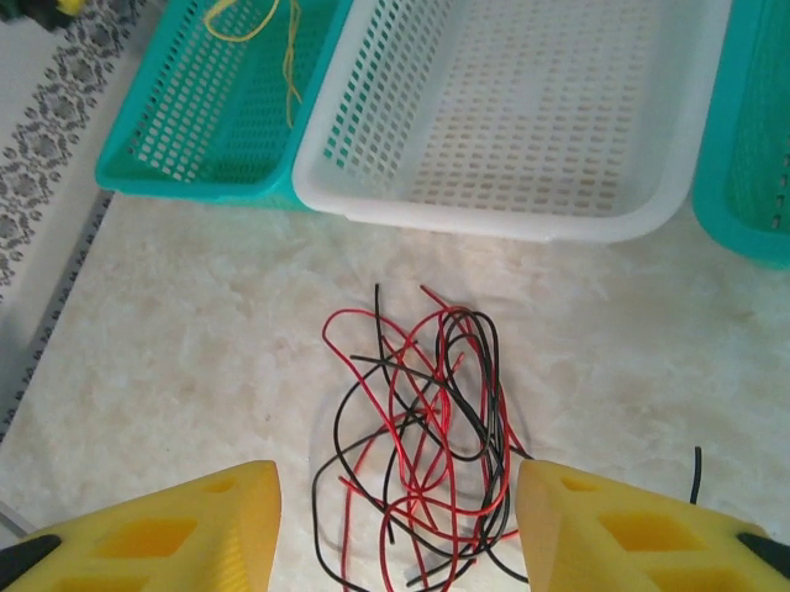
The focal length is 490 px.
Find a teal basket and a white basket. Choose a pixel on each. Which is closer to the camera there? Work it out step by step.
Teal basket: at (201, 132), depth ≈ 56.9 cm
White basket: at (533, 120), depth ≈ 40.6 cm
Depths: 40.6 < 56.9
Closer: white basket
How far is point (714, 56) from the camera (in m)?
0.257
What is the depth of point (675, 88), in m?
0.294
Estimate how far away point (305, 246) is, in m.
0.481
